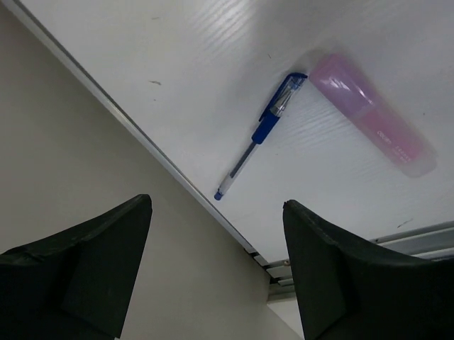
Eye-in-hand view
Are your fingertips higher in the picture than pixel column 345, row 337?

Yes.

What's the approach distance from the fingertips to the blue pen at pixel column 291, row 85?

Approximately 92 millimeters.

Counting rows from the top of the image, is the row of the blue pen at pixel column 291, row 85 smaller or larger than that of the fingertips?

The row number is smaller for the blue pen at pixel column 291, row 85.

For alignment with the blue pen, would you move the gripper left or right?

Easy: right.

